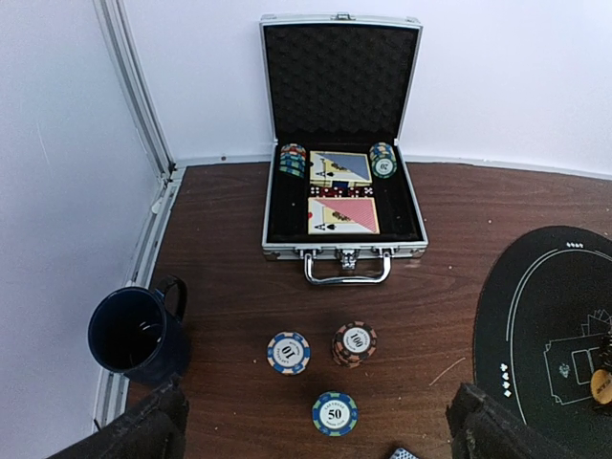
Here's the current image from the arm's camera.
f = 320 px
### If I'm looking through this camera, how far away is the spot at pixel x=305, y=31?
341 mm

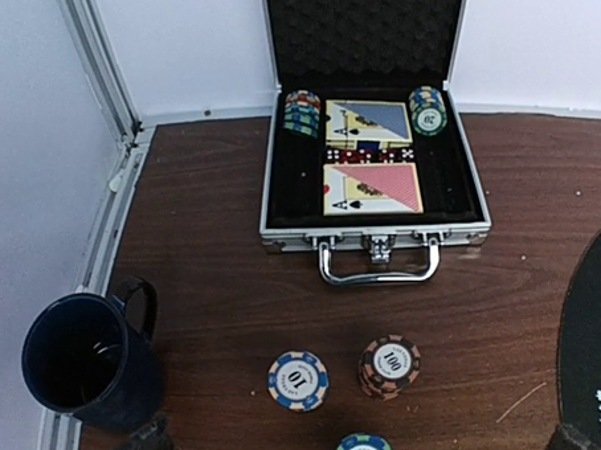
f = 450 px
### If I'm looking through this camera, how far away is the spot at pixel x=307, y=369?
294 mm

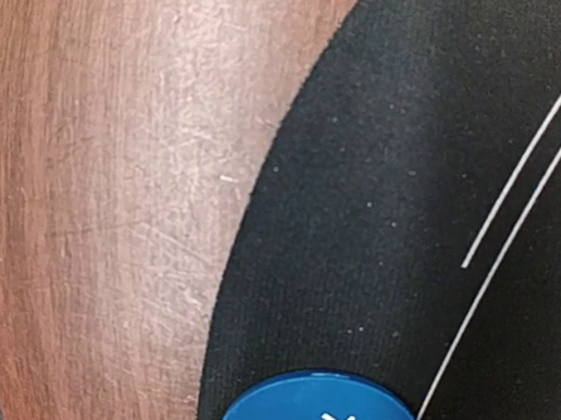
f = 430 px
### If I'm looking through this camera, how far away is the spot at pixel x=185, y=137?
86 mm

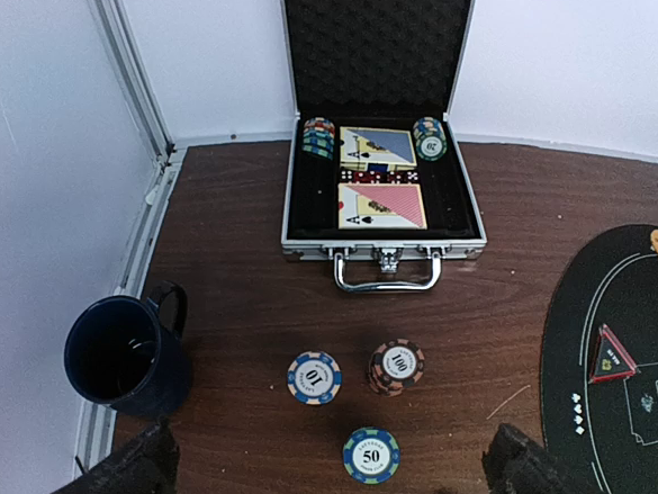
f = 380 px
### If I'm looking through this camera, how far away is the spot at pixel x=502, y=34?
389 mm

